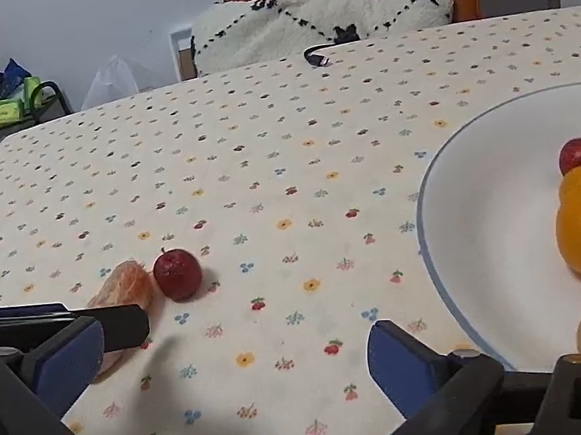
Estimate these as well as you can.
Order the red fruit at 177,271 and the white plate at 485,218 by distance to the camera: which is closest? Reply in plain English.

From the camera's viewpoint, the closer of the red fruit at 177,271 and the white plate at 485,218 is the white plate.

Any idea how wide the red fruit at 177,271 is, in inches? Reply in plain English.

The red fruit at 177,271 is roughly 1.0 in across.

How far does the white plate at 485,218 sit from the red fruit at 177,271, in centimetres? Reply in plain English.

The vector from the red fruit at 177,271 to the white plate at 485,218 has a length of 14.3 cm.

